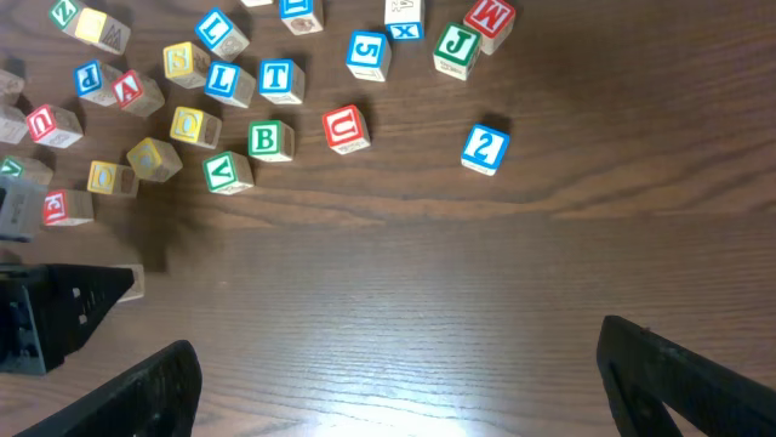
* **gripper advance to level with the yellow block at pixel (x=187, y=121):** 0.29 m
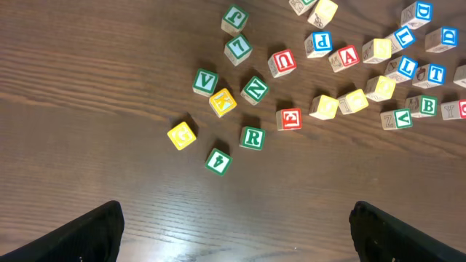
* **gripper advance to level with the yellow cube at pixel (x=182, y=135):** 0.22 m
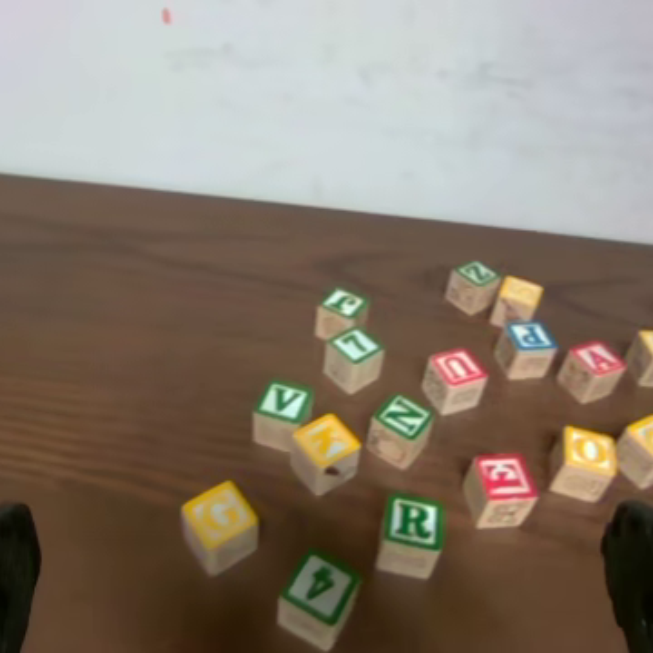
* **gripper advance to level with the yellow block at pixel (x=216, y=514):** 0.16 m
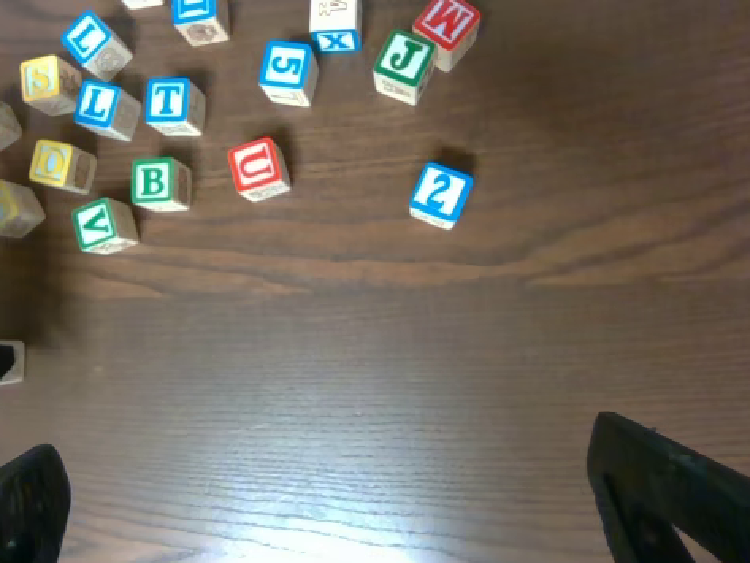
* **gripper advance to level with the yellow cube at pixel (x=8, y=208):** 0.28 m
